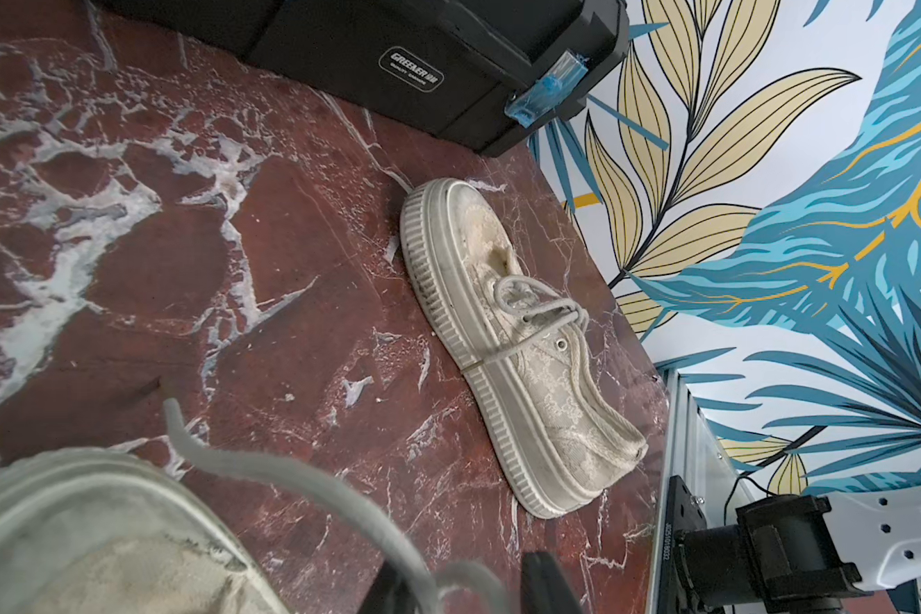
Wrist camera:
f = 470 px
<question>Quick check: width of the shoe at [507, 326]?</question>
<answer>About 9.7cm.</answer>
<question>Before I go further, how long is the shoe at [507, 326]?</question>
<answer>23.5cm.</answer>
